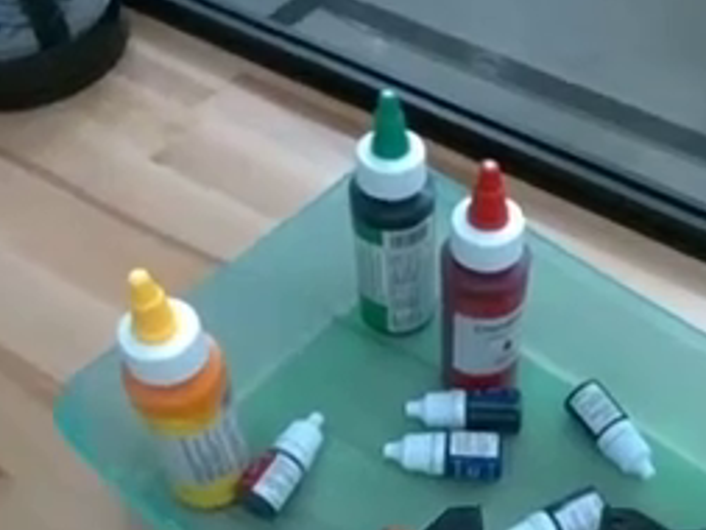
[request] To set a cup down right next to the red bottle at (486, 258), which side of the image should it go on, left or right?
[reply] right
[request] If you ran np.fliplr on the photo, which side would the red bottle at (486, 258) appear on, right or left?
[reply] left
